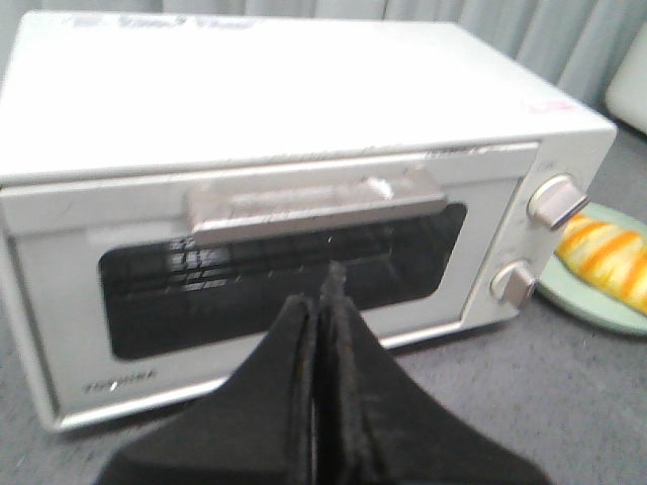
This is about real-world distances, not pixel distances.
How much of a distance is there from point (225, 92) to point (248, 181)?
0.077 m

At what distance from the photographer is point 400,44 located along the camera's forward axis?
410 millimetres

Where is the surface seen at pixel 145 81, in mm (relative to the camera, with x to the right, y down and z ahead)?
(-103, -79, 285)

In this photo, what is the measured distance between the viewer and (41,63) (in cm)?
28.5

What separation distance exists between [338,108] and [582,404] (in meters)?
0.304

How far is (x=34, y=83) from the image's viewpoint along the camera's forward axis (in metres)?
0.265

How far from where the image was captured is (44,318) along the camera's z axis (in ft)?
0.821

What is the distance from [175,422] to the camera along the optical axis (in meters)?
0.066

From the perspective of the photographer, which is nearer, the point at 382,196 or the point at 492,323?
the point at 382,196

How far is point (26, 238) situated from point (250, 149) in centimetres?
10.8

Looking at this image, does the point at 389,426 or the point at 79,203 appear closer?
the point at 389,426

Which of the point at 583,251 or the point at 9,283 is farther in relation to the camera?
the point at 583,251

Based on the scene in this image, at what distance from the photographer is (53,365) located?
0.272 m

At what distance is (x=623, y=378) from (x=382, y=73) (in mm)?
323

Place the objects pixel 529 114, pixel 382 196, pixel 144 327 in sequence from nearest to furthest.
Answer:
pixel 382 196 < pixel 144 327 < pixel 529 114

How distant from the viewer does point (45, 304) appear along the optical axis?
0.246 meters

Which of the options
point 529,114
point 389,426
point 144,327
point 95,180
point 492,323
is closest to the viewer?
point 389,426

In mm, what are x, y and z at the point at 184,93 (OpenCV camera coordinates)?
(-78, -71, 279)

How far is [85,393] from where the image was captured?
295mm

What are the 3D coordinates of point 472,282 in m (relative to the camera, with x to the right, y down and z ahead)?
(0.115, 0.048, 0.384)

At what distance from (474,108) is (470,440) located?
0.933ft

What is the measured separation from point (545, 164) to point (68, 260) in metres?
0.282

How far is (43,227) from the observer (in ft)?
0.737
